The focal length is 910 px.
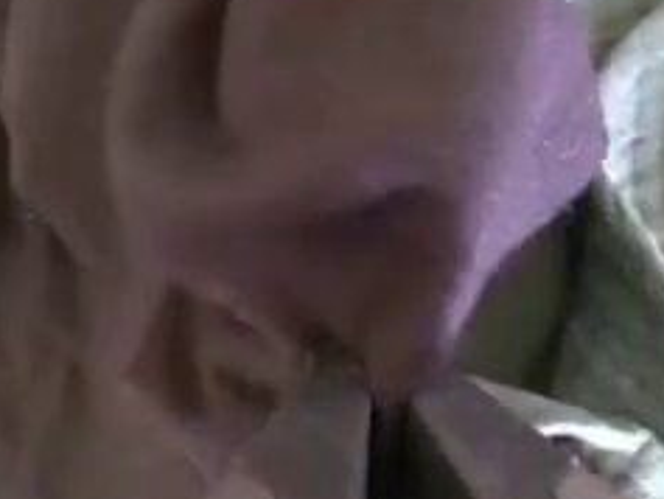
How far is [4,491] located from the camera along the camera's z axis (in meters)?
0.18

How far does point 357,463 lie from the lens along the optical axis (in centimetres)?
7.3

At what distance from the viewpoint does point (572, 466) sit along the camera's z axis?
7.4 cm

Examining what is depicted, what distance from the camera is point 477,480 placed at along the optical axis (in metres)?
0.07

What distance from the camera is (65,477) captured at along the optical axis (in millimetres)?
177

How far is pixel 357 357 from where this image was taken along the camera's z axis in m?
0.10

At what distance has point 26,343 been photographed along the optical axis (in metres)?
0.18

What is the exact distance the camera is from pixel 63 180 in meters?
0.16
